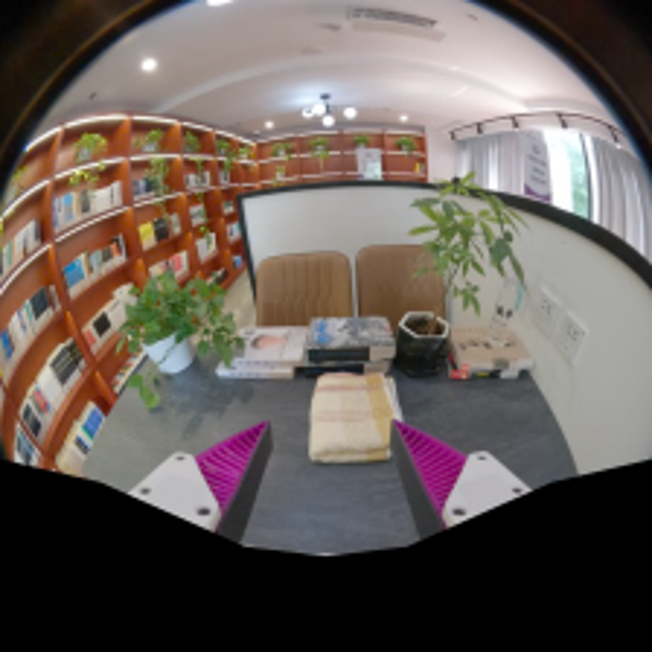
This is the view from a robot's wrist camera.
I'd like to know the distance between point x=321, y=432 and point x=374, y=280. Use centimetres. Answer in a sentence.
Answer:
My estimate is 81.7 cm.
Give me the range from the camera to point x=321, y=432. Use centimetres. Tell me briefly.
Answer:
Looks like 43.5 cm.
What's the camera depth reading for point x=123, y=365? Use centimetres. Tell me briefly.
Answer:
Roughly 159.1 cm from the viewpoint.
Tell me how far into the scene point x=126, y=435 sits, measured from the camera. Use centimetres. Answer in a sentence.
Answer:
Its depth is about 44.5 cm.
What's the distance from my viewpoint to point x=502, y=411? Use centimetres. Tell me briefly.
Answer:
Maybe 44.8 cm.
